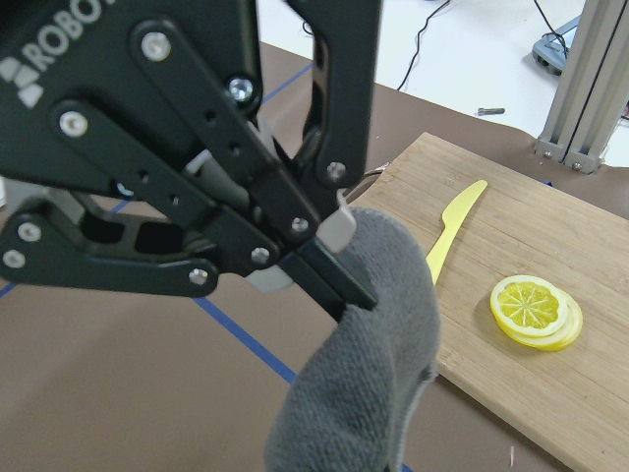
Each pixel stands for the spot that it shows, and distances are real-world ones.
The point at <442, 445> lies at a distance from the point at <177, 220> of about 32.1 cm.
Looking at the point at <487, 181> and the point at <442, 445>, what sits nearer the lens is the point at <442, 445>.
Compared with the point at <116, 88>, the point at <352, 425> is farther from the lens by 4.0 cm.
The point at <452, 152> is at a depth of 53.3 cm.
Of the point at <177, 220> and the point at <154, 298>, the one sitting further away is the point at <154, 298>.
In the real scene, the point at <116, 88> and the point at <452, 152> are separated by 48.6 cm, point to point.
